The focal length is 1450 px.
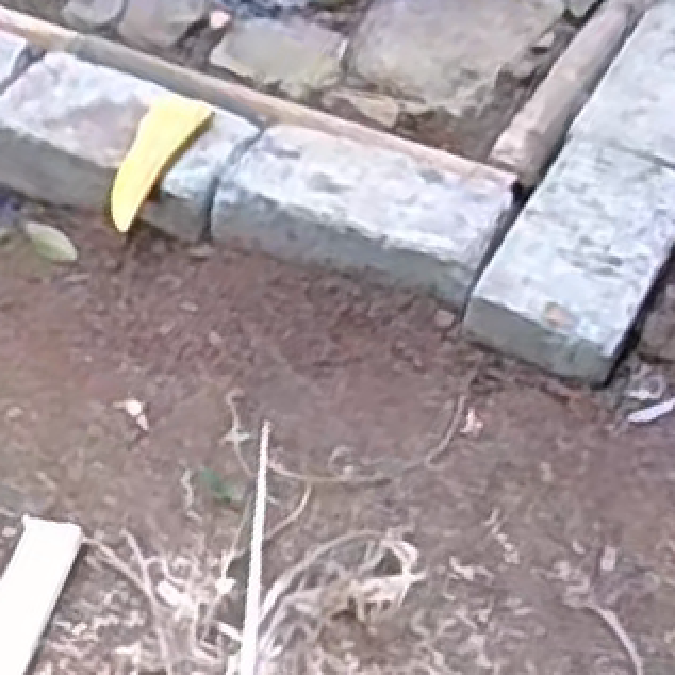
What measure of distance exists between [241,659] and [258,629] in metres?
0.02

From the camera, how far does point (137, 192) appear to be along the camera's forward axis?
1.06 metres

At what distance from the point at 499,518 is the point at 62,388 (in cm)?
33.0

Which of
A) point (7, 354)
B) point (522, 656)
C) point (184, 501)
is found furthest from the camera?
point (7, 354)

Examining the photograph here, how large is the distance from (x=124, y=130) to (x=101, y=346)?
18.3 cm

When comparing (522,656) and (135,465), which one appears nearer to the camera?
(522,656)

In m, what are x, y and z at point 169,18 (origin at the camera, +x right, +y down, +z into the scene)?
(-0.147, -0.279, 1.278)

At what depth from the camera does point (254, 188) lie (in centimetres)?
107.3

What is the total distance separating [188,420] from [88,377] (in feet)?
0.29

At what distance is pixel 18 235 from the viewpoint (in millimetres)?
1141

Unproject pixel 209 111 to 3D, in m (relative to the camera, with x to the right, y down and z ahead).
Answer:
(-0.100, -0.176, 1.139)

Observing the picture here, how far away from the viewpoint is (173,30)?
1269 mm

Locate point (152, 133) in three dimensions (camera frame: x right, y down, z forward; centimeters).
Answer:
(-14.1, -15.4, 110.3)

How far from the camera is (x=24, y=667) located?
86.5cm

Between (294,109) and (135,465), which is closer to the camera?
(135,465)

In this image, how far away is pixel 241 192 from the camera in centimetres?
107.3

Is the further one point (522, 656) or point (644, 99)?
point (644, 99)

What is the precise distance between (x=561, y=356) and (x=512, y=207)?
133 millimetres

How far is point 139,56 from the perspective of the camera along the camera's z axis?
1234 mm

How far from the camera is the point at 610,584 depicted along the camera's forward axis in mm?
896

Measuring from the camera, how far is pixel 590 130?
1.13 metres

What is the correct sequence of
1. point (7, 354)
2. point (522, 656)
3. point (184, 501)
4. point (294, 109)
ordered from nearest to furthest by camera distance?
point (522, 656) < point (184, 501) < point (7, 354) < point (294, 109)

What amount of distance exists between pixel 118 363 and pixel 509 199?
1.023 ft
